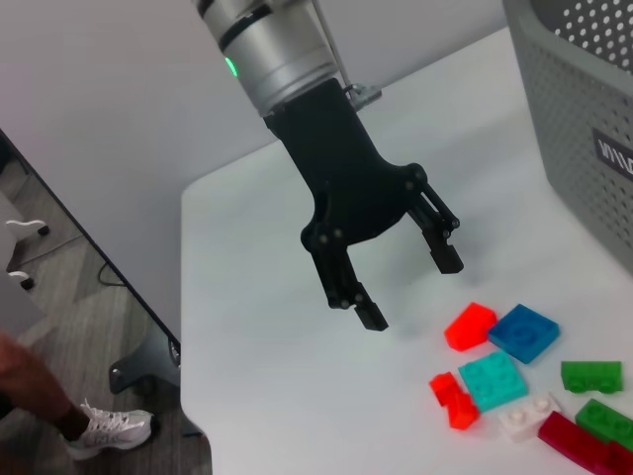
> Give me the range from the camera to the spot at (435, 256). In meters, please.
0.420
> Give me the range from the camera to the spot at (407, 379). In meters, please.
0.405
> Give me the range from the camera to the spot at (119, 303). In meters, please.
2.011
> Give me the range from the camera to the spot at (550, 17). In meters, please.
0.445
